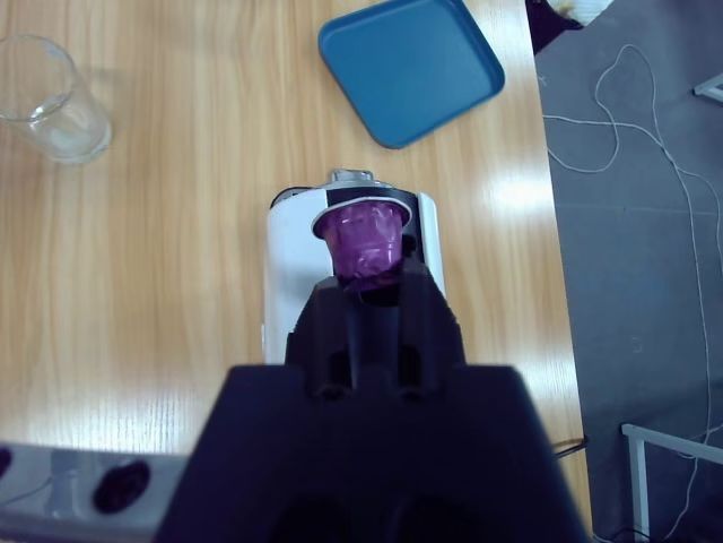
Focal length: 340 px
Estimate the camera's range to the blue tray at (410, 66). Report lengths in millimeters.
Around 429 mm.
Tell me how far into the scene the spot at pixel (249, 155) sits, measured from the camera. Report lengths in millimeters.
I'd say 358 mm.
Distance of the purple capsule at (364, 240) relative to the long wooden table at (170, 226) in millimeters?
298 mm or so.
